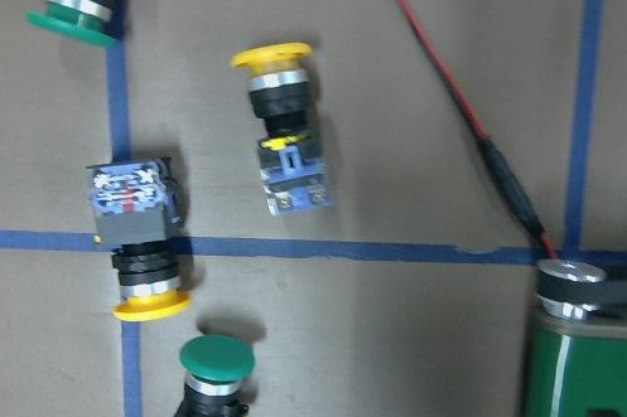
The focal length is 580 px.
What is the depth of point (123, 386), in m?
0.33
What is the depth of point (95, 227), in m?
0.31
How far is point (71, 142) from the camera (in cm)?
30.1
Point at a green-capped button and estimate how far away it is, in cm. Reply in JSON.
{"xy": [218, 359], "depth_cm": 29.8}
